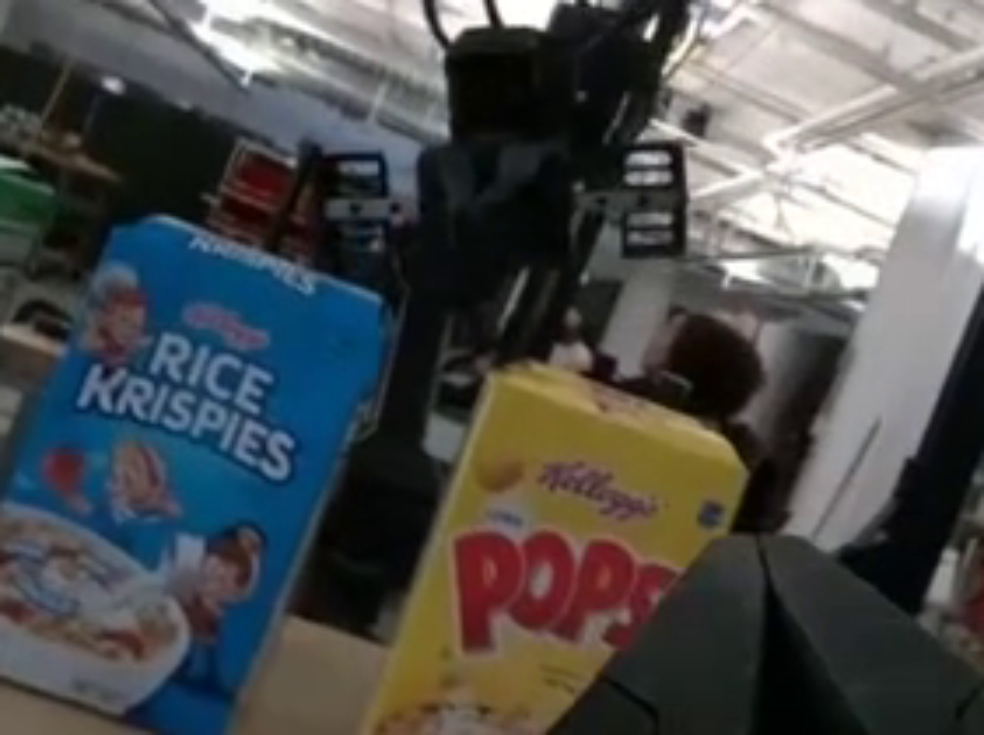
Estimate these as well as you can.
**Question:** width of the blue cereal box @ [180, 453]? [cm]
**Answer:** about 7.6cm

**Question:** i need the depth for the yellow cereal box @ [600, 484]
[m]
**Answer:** about 0.298m

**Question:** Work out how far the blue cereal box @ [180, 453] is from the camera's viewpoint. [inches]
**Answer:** about 11.6in

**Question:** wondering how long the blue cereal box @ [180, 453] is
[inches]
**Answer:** about 5.0in

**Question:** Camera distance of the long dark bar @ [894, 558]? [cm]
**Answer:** about 79.8cm

